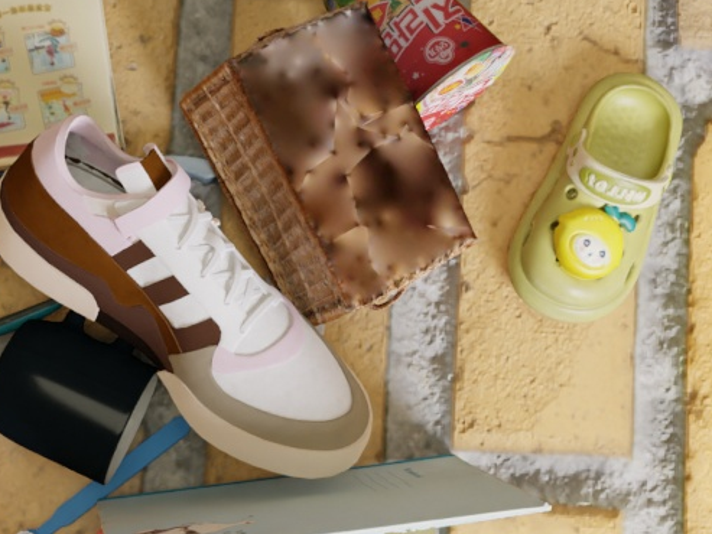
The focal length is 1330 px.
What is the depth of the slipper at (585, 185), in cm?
91.7
